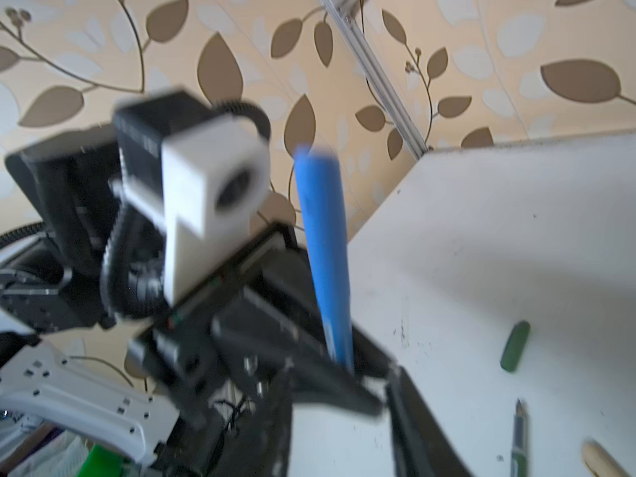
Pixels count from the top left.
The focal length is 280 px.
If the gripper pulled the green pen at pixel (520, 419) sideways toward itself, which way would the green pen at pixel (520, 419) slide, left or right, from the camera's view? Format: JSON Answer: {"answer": "left"}
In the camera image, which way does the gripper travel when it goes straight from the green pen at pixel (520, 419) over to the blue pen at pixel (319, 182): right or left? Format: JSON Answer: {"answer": "left"}
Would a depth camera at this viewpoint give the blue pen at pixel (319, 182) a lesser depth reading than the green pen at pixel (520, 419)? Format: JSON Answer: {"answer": "yes"}
